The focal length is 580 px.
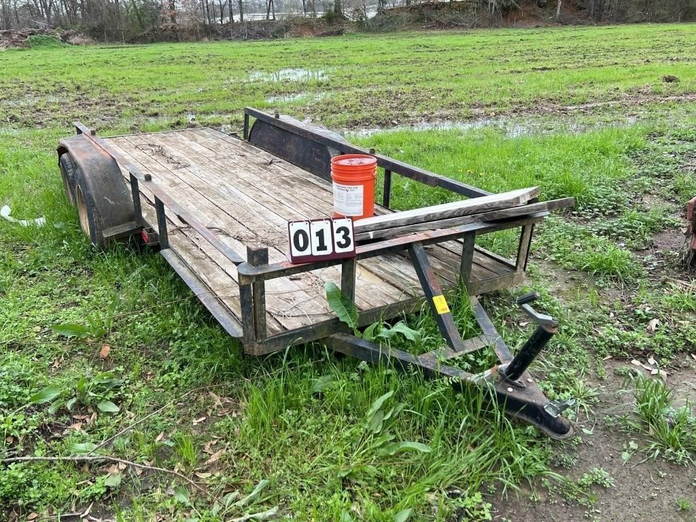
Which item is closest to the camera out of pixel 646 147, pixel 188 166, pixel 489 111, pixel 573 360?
pixel 573 360

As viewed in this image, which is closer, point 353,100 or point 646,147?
point 646,147

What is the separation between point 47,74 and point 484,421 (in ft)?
60.7

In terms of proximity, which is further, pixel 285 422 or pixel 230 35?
pixel 230 35

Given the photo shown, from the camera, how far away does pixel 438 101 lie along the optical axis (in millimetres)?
11641

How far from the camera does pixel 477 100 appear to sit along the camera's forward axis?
38.1 feet

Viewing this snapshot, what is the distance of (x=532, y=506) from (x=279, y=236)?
101 inches

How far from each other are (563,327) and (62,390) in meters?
3.04

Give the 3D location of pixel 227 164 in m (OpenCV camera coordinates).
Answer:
(-1.29, -1.04, 6.21)

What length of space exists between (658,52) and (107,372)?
1952cm

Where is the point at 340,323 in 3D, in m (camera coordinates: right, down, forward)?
(-0.04, 0.35, 3.22)

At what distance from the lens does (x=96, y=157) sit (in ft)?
15.4

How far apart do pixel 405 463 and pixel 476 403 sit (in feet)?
1.62

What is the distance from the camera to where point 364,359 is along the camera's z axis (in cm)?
309

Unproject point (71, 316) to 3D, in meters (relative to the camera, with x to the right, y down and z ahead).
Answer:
(-1.87, 0.37, 3.92)

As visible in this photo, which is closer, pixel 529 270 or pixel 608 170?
pixel 529 270

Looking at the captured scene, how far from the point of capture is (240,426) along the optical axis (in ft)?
9.43

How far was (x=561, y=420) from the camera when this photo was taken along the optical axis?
2723mm

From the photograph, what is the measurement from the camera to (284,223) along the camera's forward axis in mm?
4543

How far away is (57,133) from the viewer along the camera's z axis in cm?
939

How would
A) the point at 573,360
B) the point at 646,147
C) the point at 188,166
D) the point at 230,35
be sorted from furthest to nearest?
the point at 230,35, the point at 646,147, the point at 188,166, the point at 573,360

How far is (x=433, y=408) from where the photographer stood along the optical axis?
2881 mm

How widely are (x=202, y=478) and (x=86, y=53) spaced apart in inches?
1081
